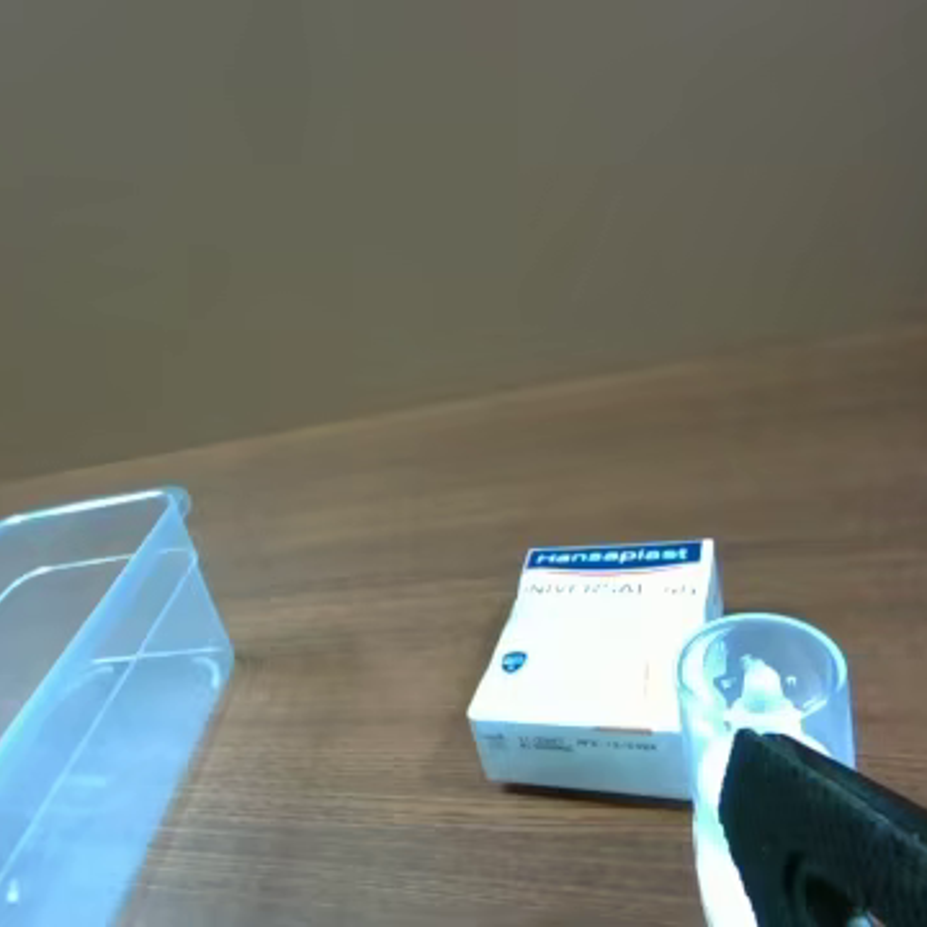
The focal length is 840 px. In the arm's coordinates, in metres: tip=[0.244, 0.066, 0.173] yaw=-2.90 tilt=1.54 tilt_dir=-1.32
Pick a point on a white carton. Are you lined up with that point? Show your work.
White carton: at (572, 711)
Where the gripper would land if it went straight down: below the image
Gap right in the image ≈ 0.032 m
Gap up in the image ≈ 0.149 m
Image right, in the arm's axes = (cos(yaw), sin(yaw)) = (cos(-2.90), sin(-2.90)) = (-0.971, -0.239)
Image up, in the arm's axes = (-sin(yaw), cos(yaw)) = (0.239, -0.971)
Move = gap right × image right + gap up × image up = 0.032 × (-0.971, -0.239) + 0.149 × (0.239, -0.971) = (0.005, -0.152) m
Target = tip + move = (0.244, 0.066) + (0.005, -0.152) = (0.249, -0.086) m
Distance to move = √(0.005² + (-0.152)²) = 0.152 m
Lined up (within 0.02 m)? 0.152 ≥ 0.02, so no
